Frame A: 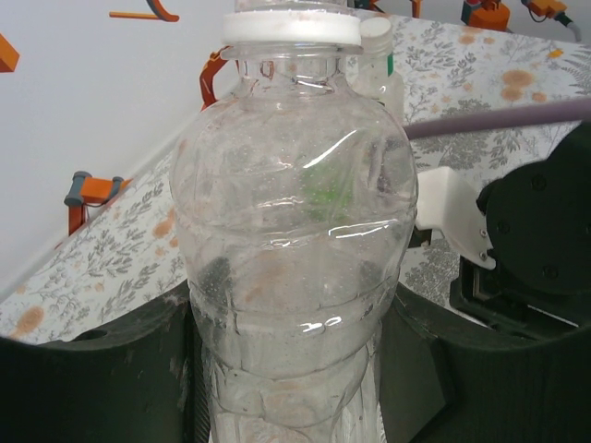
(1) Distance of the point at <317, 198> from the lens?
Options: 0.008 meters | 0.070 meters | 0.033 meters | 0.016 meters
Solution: 0.070 meters
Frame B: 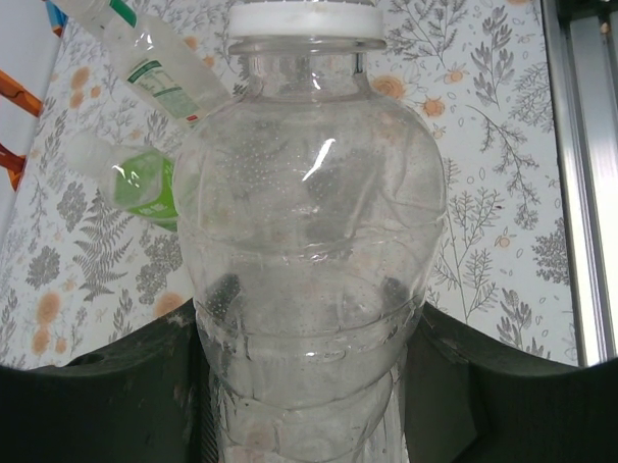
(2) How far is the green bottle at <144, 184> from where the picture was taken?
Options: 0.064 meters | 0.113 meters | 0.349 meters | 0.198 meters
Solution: 0.349 meters
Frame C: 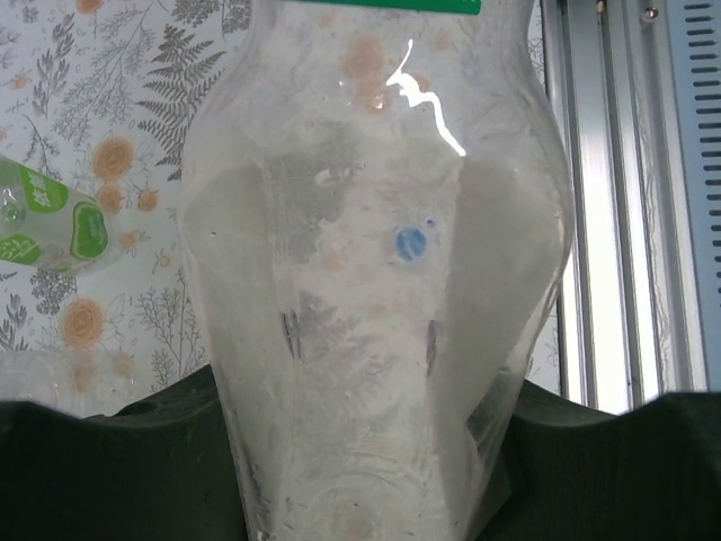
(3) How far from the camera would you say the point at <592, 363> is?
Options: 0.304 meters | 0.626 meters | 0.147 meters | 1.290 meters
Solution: 0.304 meters
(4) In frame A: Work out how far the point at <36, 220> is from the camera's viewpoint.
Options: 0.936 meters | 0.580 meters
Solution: 0.580 meters
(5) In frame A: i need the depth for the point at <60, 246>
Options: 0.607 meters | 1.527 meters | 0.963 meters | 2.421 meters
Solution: 0.607 meters
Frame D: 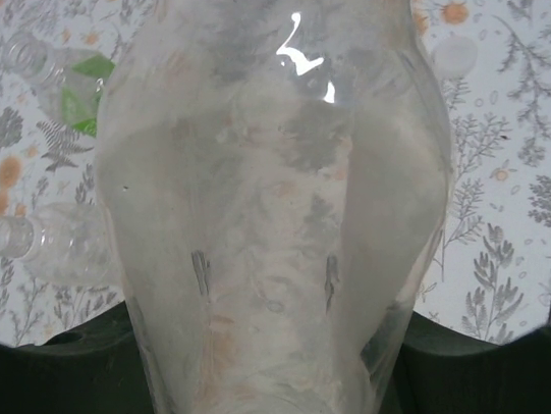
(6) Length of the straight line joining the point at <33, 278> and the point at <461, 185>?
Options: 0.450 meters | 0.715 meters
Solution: 0.450 meters
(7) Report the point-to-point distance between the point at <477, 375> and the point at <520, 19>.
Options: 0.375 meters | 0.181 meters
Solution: 0.375 meters
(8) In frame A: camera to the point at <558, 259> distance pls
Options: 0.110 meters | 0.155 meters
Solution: 0.155 meters
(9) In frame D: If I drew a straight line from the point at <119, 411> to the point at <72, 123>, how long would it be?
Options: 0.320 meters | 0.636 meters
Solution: 0.320 meters
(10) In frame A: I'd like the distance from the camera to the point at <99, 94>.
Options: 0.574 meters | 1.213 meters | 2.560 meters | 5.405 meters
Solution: 0.574 meters
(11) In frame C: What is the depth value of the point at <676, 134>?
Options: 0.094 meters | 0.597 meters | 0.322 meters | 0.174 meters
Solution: 0.322 meters
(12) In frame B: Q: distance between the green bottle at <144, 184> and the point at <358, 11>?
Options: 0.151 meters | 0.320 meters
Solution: 0.320 meters
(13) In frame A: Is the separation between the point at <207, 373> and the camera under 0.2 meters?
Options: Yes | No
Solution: Yes
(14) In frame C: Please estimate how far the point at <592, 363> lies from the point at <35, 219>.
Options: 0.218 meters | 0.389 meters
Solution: 0.389 meters
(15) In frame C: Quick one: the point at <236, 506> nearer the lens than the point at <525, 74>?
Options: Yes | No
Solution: Yes
